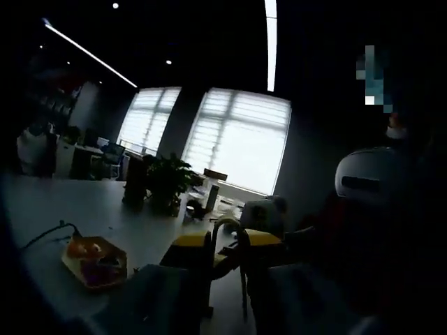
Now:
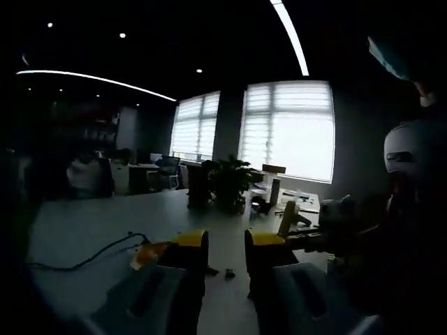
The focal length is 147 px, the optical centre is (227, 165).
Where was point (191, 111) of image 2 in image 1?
[148, 101]
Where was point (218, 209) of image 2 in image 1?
[152, 207]
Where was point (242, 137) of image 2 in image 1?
[190, 138]
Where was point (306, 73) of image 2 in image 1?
[272, 89]
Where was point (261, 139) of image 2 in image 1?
[208, 144]
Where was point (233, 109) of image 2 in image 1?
[189, 108]
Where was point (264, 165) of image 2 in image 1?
[206, 170]
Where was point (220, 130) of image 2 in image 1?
[170, 127]
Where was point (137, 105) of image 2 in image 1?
[100, 82]
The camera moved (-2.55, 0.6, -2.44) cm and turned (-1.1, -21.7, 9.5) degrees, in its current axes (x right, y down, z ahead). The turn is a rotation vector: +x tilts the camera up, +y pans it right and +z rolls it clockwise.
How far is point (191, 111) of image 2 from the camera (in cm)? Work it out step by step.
In image 1: (148, 101)
Lens distortion: too large to triangulate
Depth by eye ≈ 369.1 cm
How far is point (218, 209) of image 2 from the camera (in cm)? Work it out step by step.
In image 1: (152, 207)
Lens distortion: too large to triangulate
Depth by eye ≈ 94.8 cm
